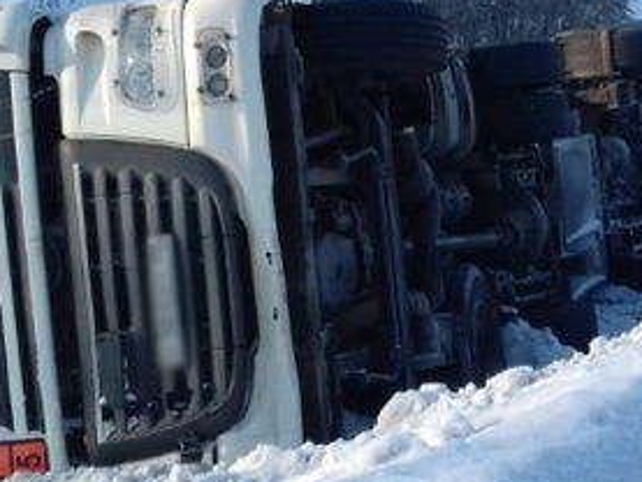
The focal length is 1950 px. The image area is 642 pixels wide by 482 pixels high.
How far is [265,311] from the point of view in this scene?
5994 mm

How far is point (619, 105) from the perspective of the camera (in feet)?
39.9

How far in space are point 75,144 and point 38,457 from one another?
956mm

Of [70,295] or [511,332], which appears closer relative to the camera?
[70,295]

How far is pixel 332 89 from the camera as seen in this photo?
264 inches

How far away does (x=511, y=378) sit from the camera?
4748 millimetres

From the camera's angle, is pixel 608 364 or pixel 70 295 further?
pixel 70 295

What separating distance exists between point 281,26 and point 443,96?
218 centimetres

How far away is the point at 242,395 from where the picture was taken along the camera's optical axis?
234 inches

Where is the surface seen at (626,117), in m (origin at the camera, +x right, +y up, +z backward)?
(1.94, 0.79, -12.31)

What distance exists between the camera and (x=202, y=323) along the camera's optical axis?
5980mm

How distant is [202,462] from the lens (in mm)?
5897

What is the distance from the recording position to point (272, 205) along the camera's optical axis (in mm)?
5956

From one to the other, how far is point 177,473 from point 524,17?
18.8m

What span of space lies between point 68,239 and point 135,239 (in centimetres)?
22

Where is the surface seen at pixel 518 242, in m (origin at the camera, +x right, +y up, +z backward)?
(0.92, -0.01, -9.07)

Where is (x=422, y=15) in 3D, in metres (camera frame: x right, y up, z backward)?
(0.36, 0.79, -6.84)

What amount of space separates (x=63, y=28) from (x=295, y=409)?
4.55 feet

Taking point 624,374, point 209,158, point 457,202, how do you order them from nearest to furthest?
point 624,374 < point 209,158 < point 457,202

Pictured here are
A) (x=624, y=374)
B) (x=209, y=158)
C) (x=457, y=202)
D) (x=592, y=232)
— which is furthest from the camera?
(x=592, y=232)

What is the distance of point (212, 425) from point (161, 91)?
40.3 inches

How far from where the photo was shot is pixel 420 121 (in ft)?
24.4

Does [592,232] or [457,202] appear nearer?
[457,202]
